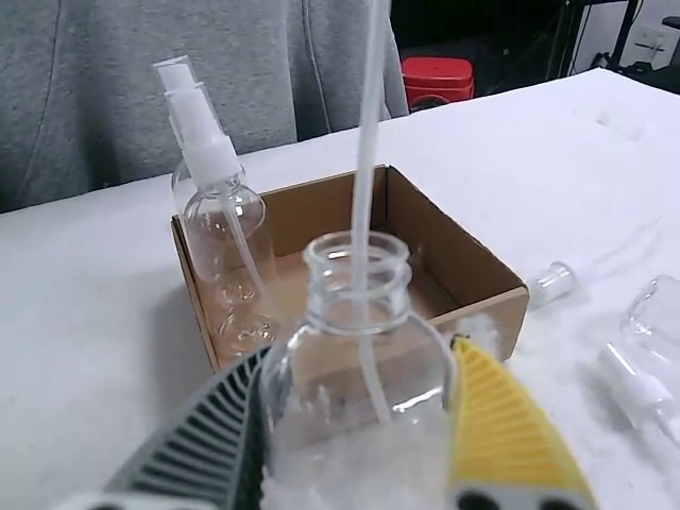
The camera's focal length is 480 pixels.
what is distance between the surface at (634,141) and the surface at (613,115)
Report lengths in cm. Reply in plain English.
The 3D distance between the surface at (634,141) and the surface at (613,115) comes to 6.6 cm.
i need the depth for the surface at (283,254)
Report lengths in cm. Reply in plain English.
Relative to the camera, the surface at (283,254) sits at a depth of 34.5 cm.
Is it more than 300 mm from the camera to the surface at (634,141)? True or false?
true
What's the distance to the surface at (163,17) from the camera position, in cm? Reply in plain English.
The distance between the lens and the surface at (163,17) is 39.2 cm.
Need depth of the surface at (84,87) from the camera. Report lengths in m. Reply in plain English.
The range from the camera to the surface at (84,87) is 0.401 m.
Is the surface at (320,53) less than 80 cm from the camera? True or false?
true
